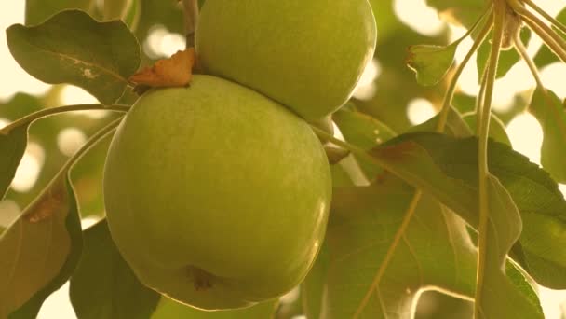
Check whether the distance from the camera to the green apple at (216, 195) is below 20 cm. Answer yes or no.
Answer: no
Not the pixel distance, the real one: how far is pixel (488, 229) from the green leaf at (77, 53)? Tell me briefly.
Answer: It comes to 14.6 cm.
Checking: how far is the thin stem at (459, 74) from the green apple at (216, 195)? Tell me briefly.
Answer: That's roughly 15.6 cm.
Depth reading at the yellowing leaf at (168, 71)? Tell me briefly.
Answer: I'd say 38.8 cm.
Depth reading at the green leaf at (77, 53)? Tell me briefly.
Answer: About 42.1 cm.
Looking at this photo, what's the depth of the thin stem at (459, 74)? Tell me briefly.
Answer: The camera is 48.8 cm from the thin stem at (459, 74).
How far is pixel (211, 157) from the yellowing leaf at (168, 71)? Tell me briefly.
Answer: About 3.6 cm, straight-line.
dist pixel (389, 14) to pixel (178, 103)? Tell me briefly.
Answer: Around 25.9 cm.
